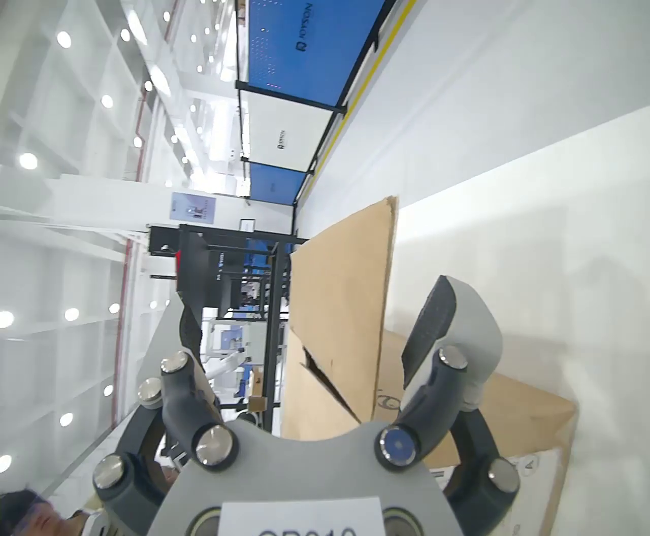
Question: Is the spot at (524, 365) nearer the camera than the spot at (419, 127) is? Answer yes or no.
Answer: yes

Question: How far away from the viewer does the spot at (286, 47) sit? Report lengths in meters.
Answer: 1.75 meters

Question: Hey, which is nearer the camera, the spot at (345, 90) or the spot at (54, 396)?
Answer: the spot at (345, 90)

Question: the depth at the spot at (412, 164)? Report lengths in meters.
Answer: 1.30 meters

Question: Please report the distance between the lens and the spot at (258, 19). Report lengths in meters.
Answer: 1.56 meters

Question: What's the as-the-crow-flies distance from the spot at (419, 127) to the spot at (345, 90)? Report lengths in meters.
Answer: 1.18 meters

